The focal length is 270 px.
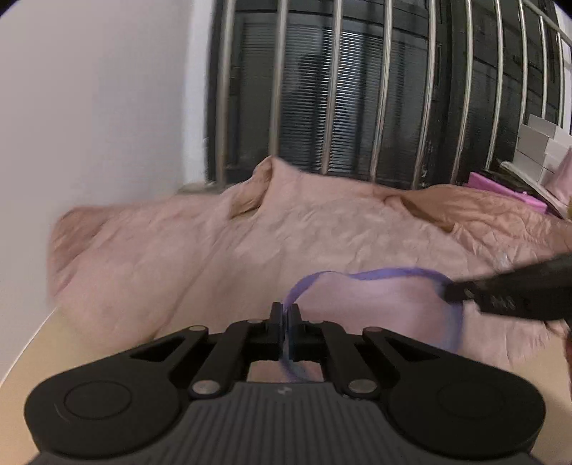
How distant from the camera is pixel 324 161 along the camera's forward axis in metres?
0.661

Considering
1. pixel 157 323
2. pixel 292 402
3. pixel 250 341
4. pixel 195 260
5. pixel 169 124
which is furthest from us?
pixel 169 124

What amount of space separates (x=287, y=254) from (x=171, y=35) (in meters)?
0.601

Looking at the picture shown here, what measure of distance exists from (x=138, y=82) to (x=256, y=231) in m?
0.386

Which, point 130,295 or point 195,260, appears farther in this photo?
point 195,260

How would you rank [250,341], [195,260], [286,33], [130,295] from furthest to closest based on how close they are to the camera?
[286,33] > [195,260] > [130,295] > [250,341]

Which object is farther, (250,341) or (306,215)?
(306,215)

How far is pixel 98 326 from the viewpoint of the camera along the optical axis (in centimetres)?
23.1

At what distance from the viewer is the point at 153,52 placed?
413 millimetres

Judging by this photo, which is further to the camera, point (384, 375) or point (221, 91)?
point (221, 91)

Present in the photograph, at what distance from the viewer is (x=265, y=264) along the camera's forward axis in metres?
0.365

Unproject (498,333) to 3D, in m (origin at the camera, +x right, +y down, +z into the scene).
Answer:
(0.280, 0.117, 0.252)

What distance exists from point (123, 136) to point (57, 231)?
0.762 feet

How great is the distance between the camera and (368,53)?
54.4 centimetres

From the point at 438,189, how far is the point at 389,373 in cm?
56.6

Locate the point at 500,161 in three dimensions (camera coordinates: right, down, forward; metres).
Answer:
(0.686, -0.265, 0.617)

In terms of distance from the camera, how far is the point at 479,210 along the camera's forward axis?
1.611 ft

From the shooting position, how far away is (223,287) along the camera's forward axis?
0.301 meters

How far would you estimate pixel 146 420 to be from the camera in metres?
0.043

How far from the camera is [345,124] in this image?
64.0cm

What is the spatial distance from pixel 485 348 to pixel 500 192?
502 mm

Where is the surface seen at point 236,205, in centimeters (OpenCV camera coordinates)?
(-9.3, -7.2, 50.0)

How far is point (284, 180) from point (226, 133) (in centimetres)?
20.6
